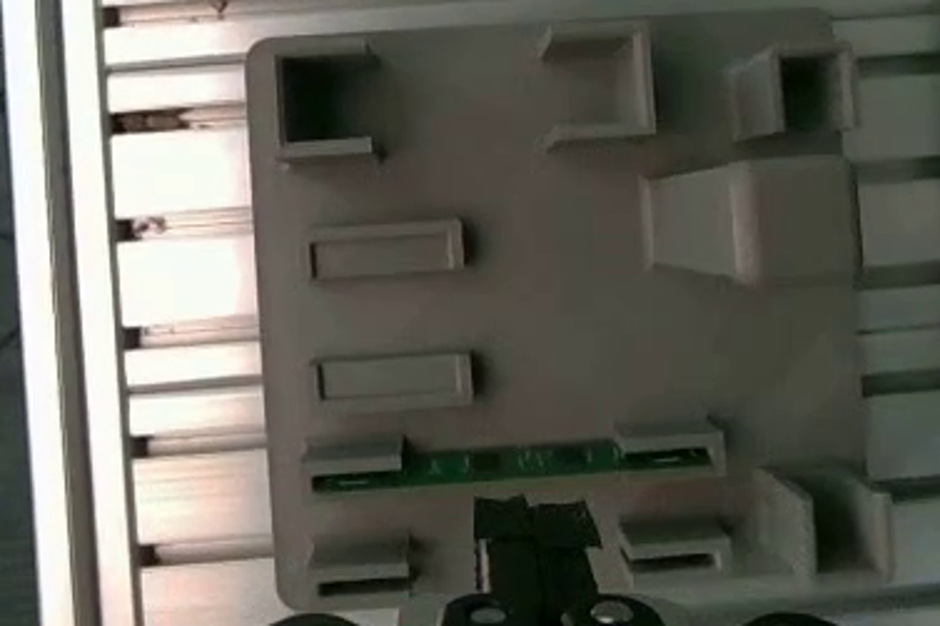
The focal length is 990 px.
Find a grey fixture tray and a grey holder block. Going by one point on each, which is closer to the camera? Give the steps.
Grey fixture tray: at (559, 253), depth ≈ 36.0 cm
Grey holder block: at (764, 223), depth ≈ 22.4 cm
Comparison: 22.4 < 36.0
Answer: grey holder block
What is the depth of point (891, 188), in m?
0.371
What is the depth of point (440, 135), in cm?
36.0
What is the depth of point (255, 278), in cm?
35.9
